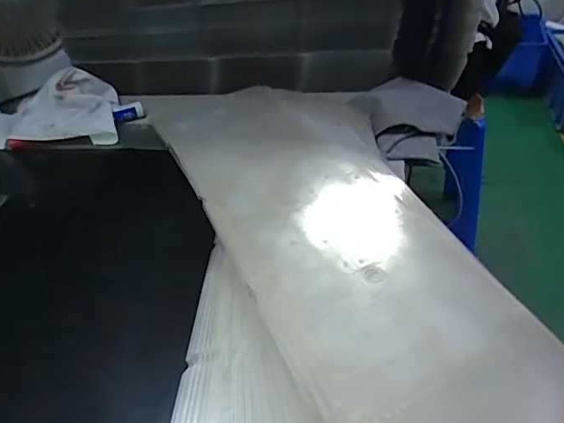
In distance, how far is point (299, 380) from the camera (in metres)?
0.233

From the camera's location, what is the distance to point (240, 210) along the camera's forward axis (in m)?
0.338

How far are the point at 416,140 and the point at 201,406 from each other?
0.319 m

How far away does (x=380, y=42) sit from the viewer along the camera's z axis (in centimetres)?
49.1

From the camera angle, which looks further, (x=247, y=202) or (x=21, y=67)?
(x=21, y=67)

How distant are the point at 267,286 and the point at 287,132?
0.179m

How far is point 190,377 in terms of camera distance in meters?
0.258

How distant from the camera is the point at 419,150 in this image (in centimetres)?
46.0

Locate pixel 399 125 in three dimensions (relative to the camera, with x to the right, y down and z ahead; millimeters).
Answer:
(106, -78, 441)

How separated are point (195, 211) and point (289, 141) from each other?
0.343 ft

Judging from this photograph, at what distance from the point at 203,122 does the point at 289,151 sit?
0.107m

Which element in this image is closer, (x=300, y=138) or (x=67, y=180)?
(x=300, y=138)

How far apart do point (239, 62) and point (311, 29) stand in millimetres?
84

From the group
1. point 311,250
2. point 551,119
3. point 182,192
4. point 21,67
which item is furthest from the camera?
point 551,119

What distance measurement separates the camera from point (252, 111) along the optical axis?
463 millimetres

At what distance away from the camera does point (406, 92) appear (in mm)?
475

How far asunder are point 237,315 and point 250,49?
32.9cm

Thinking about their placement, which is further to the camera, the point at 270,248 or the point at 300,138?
the point at 300,138

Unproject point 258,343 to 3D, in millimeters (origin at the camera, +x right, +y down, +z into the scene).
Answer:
(-13, 72, 258)

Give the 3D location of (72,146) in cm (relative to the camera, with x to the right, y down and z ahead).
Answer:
(-21.7, -6.8, 48.5)

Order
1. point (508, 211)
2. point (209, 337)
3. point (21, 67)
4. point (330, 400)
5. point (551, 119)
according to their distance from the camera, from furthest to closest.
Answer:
point (551, 119) > point (508, 211) > point (21, 67) > point (209, 337) > point (330, 400)

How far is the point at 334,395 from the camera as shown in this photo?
0.221 metres

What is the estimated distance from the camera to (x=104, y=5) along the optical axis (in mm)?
489
